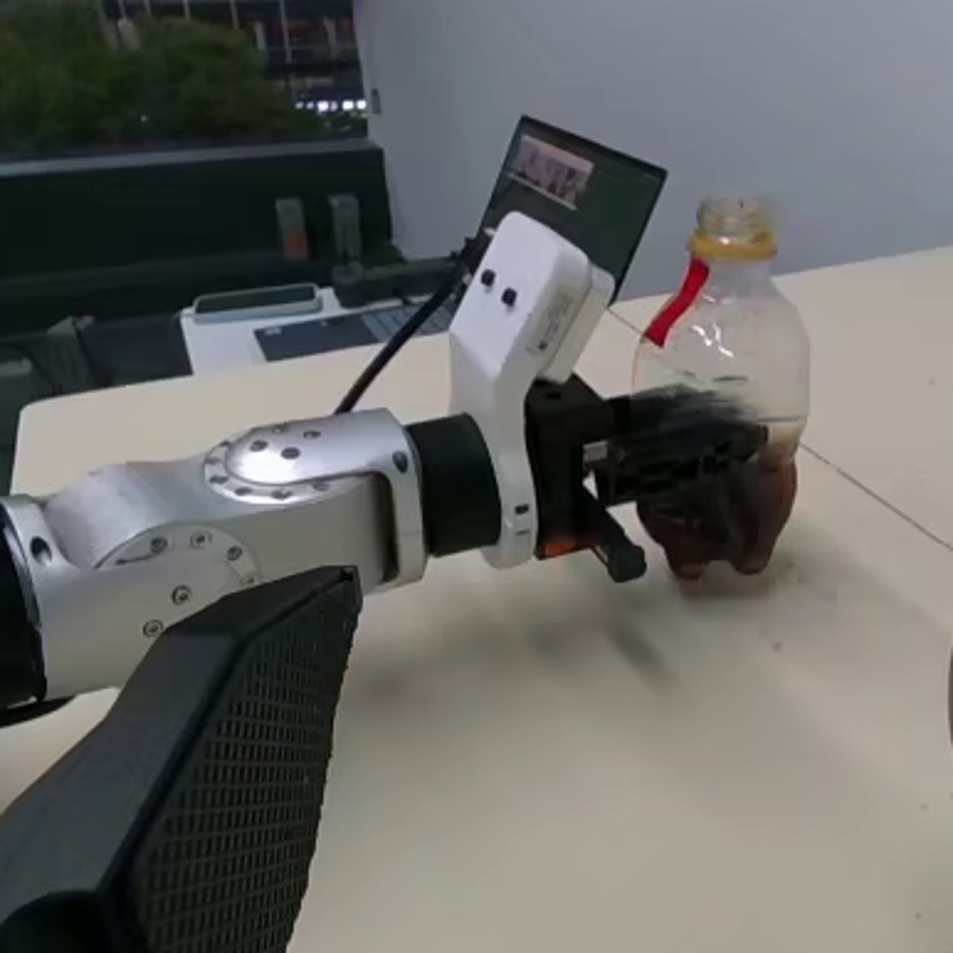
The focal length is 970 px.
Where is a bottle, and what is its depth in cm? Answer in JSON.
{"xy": [729, 341], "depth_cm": 35.9}
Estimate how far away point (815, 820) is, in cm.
30.6
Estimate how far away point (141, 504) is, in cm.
27.0
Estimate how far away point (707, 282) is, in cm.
36.2
